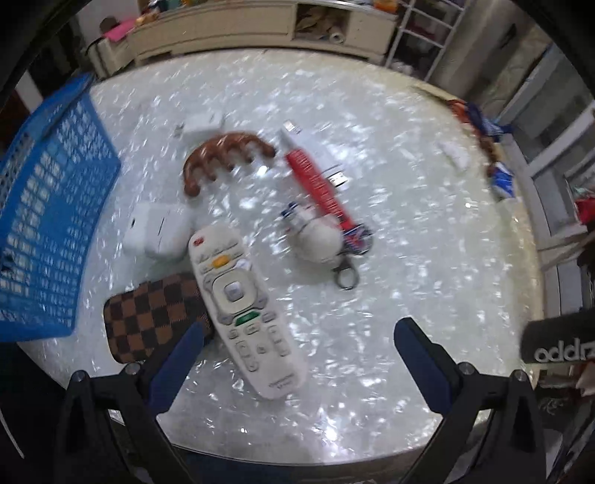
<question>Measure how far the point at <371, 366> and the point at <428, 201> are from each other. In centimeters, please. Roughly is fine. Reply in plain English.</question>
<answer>The 3D distance between the point at <371, 366> and the point at <428, 201> comes to 19 centimeters.</answer>
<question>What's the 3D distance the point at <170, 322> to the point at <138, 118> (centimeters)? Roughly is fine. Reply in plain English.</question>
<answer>Going straight from the point at <170, 322> to the point at <138, 118> covers 31 centimeters.</answer>
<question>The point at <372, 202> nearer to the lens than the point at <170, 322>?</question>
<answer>No</answer>
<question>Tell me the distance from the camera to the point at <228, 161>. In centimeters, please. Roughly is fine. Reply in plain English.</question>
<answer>The z-distance from the camera to the point at <228, 161> is 20 centimeters.</answer>
